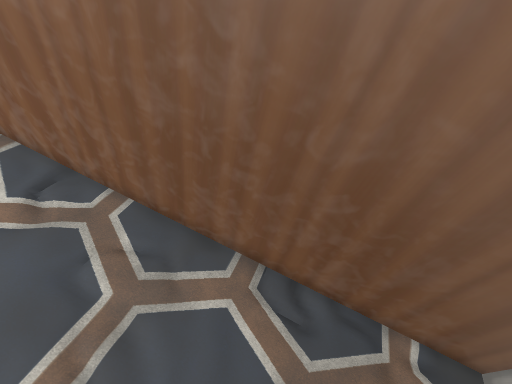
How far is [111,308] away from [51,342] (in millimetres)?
65

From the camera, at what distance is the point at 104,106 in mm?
322

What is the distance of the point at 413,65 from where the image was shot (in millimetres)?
174

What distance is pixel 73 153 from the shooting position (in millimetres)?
425

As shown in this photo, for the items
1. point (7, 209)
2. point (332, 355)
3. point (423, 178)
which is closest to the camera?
point (423, 178)

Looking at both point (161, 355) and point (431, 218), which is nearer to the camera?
point (431, 218)

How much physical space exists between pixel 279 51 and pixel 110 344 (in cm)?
37.7

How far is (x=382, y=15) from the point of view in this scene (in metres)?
0.164

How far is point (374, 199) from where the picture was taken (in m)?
0.253

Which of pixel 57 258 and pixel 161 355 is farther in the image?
pixel 57 258

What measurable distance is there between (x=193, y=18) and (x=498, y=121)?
0.835 ft

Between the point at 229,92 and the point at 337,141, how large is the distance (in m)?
0.117

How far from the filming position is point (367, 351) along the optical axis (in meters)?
0.355

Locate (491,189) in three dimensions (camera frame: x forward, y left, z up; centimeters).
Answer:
(20.5, -20.0, 0.2)

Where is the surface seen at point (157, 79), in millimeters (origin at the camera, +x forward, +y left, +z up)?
(264, 108, 123)

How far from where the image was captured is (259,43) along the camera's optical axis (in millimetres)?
203

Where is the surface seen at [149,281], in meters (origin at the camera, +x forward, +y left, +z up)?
(0.357, 0.158, -0.132)

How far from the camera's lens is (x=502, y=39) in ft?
0.492

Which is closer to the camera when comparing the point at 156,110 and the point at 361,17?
the point at 361,17

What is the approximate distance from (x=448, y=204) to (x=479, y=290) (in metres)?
0.133

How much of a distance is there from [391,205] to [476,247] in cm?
9.2

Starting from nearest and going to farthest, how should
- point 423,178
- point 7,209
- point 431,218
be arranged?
point 423,178
point 431,218
point 7,209

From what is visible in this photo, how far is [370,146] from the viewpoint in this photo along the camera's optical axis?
0.221 meters
